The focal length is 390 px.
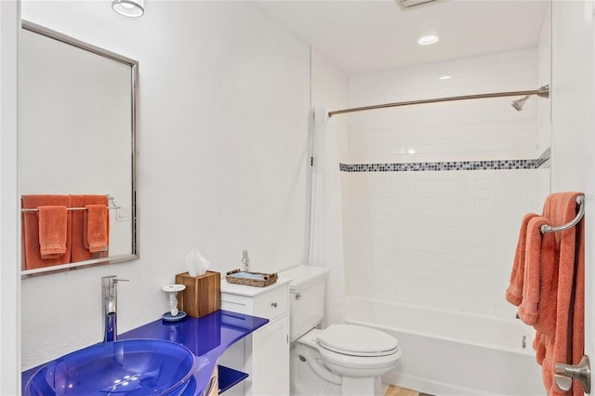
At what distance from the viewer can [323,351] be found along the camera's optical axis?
2385 millimetres

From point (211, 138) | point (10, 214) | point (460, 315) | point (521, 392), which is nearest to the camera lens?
point (10, 214)

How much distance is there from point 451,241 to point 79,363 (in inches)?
117

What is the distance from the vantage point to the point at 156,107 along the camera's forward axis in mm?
1786

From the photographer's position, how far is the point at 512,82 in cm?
319

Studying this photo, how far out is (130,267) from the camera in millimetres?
1672

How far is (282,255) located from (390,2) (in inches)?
70.8

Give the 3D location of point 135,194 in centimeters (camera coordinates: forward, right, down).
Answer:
(167, -70, -1)

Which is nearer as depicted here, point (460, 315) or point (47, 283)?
point (47, 283)

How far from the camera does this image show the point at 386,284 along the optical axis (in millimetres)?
3670

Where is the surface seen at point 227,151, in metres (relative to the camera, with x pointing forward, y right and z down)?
(2.22, -0.40, -0.26)

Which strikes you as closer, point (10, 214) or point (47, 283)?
point (10, 214)

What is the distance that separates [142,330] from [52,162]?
0.78 meters

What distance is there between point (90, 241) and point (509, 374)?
105 inches

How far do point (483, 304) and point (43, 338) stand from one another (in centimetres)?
315

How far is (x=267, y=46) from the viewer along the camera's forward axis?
2576 mm

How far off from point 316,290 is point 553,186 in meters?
1.57

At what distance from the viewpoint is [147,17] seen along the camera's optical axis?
1.74m

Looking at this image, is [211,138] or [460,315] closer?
[211,138]

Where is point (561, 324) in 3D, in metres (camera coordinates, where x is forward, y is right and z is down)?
(1.15, 0.79, 0.38)

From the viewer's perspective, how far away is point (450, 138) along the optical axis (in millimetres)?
3404

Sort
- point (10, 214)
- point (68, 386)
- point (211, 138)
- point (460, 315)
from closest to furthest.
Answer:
point (10, 214)
point (68, 386)
point (211, 138)
point (460, 315)

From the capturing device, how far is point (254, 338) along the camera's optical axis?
6.07 feet
